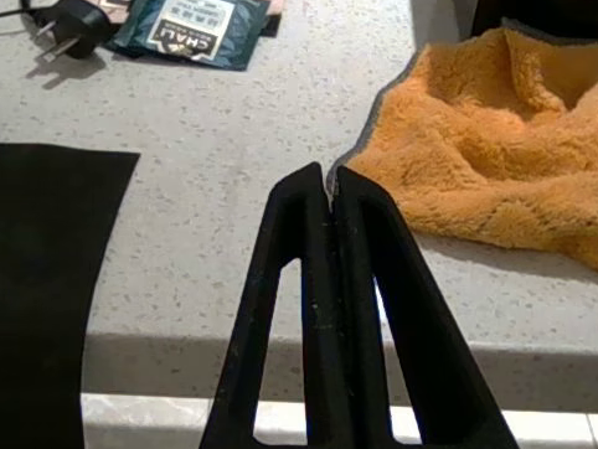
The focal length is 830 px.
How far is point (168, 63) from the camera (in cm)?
45.4
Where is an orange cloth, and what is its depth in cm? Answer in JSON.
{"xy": [547, 148], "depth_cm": 36.8}
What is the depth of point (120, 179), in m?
0.38
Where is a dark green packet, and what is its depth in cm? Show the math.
Pixel: (194, 20)
Edge pixels: (129, 11), (257, 39)
Size in pixels = √((257 − 129)² + (39 − 11)²) = 131 px
Actual size ≈ 7.4 cm
Distance from the camera = focal length × actual size / size in pixels = 830 × 7.4 / 131 = 46.9 cm
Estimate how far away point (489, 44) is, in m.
0.42
